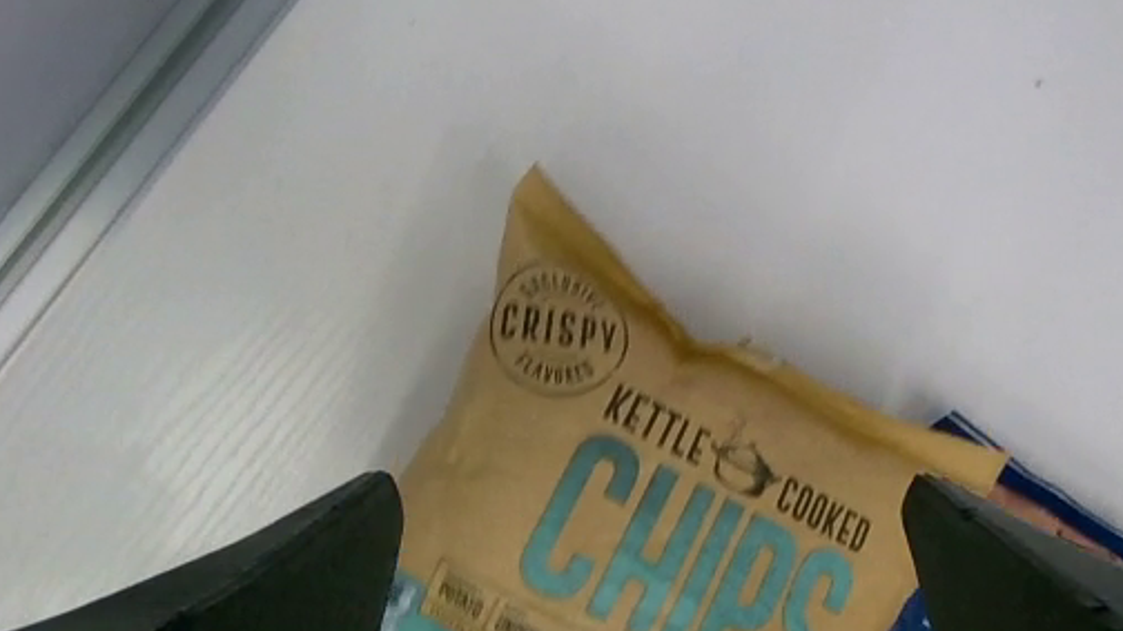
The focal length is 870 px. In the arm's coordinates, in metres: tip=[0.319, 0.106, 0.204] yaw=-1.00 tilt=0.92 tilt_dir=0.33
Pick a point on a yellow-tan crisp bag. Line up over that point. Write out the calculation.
Yellow-tan crisp bag: at (653, 565)
Spot straight below the gripper: (541, 448)
Error right in the picture ≈ 0.036 m
Error up in the picture ≈ -0.038 m
Picture right, in the arm's axes = (cos(yaw), sin(yaw)) = (cos(-1.00), sin(-1.00)) = (0.540, -0.841)
Picture up, in the arm's axes = (-sin(yaw), cos(yaw)) = (0.841, 0.540)
Move = error right × picture right + error up × picture up = 0.036 × (0.540, -0.841) + (-0.038) × (0.841, 0.540) = (-0.013, -0.051) m
Target = tip + move = (0.319, 0.106) + (-0.013, -0.051) = (0.306, 0.055) m
Distance to move = √((-0.013)² + (-0.051)²) = 0.053 m
Lined up before moving (within 0.02 m)? 0.053 ≥ 0.02, so no
